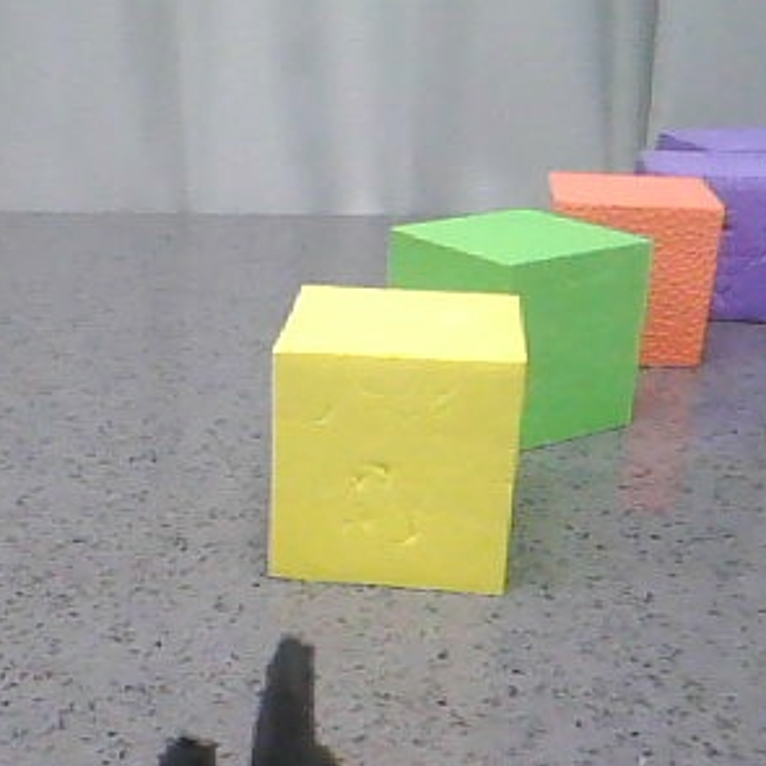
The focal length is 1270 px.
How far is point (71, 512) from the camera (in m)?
0.365
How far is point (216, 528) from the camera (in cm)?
35.7
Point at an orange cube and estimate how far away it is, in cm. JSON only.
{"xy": [671, 211], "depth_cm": 46.0}
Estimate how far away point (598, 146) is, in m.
0.728
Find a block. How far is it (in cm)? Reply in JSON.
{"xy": [395, 383], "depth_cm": 30.2}
